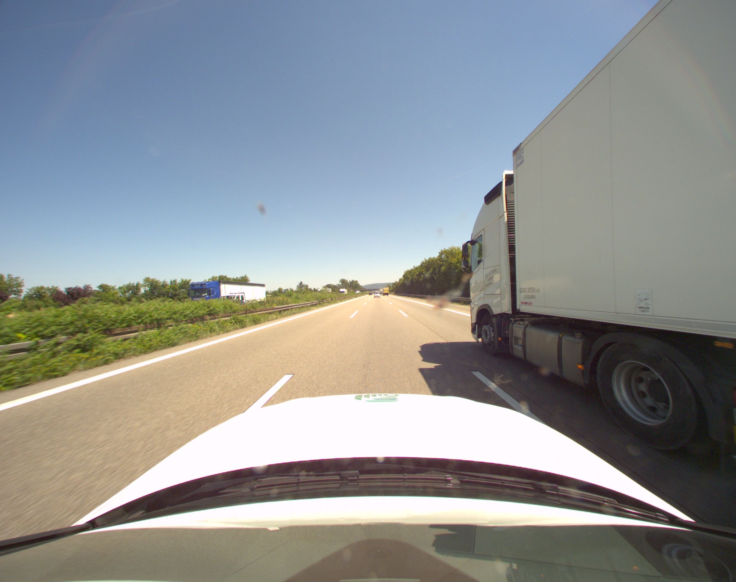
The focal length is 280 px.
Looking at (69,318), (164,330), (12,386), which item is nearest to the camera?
(12,386)

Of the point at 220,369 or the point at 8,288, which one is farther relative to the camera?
the point at 8,288

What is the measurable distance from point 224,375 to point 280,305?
592 inches

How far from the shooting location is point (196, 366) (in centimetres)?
586

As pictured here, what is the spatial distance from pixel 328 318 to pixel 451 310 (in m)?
10.2

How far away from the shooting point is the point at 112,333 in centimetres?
703

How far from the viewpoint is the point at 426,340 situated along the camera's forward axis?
8587mm

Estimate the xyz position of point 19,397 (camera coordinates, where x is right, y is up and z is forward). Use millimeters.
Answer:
(-5309, -1605, 4132)

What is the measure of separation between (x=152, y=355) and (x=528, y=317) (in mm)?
8719

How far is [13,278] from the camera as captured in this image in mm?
60304

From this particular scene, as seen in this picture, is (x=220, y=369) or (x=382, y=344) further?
(x=382, y=344)

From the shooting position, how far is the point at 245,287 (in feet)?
133

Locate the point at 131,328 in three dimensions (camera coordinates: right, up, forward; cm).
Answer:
(-657, -105, 749)

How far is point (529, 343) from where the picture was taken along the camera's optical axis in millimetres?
4786

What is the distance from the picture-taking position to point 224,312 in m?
12.3

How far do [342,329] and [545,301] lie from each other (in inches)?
333

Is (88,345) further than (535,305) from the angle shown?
Yes

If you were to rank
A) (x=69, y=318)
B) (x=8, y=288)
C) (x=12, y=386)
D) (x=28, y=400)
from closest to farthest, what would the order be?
1. (x=28, y=400)
2. (x=12, y=386)
3. (x=69, y=318)
4. (x=8, y=288)

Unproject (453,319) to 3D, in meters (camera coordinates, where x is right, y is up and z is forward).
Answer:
(4.21, -1.56, 14.50)

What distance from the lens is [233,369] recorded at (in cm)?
555

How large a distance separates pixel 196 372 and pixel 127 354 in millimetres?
2993

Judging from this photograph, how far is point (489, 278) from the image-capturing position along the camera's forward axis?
620 cm

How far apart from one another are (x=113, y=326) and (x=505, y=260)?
9494 millimetres
